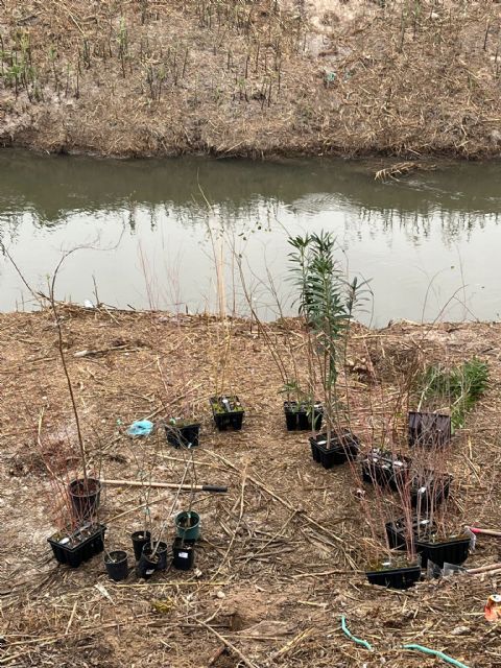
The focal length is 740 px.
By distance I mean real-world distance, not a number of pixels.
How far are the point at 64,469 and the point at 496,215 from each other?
7556 millimetres

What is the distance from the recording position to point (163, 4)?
14195mm

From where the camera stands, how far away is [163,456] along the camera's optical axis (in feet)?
13.9

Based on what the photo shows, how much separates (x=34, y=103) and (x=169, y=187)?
3.32 m

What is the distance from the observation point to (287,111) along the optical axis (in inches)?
497

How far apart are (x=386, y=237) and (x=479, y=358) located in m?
3.68

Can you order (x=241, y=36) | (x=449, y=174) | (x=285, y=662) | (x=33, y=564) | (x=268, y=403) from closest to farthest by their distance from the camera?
(x=285, y=662), (x=33, y=564), (x=268, y=403), (x=449, y=174), (x=241, y=36)

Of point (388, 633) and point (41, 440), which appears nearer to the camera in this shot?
point (388, 633)

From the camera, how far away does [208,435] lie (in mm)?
4504

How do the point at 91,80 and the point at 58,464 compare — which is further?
the point at 91,80

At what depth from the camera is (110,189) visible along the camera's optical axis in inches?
420

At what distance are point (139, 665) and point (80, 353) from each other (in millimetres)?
3175

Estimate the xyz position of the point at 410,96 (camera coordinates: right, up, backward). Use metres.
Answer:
(2.77, 4.10, -12.83)

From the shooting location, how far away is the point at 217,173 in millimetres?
11484

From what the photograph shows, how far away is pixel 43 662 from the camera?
264cm

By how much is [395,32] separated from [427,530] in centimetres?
1254

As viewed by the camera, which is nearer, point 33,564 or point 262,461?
point 33,564

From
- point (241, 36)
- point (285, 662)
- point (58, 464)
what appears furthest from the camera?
point (241, 36)

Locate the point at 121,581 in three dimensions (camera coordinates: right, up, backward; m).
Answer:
(-0.57, -1.10, -3.28)

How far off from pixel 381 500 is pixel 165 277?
4.26m

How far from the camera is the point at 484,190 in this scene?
1091cm

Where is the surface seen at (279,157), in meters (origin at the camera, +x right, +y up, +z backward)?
(0.47, 2.91, -12.23)

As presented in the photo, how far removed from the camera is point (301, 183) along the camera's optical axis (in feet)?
36.6
